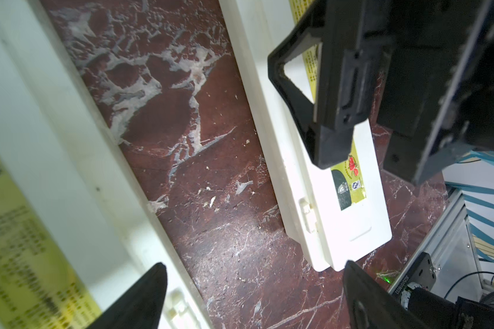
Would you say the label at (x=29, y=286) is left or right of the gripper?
Left.
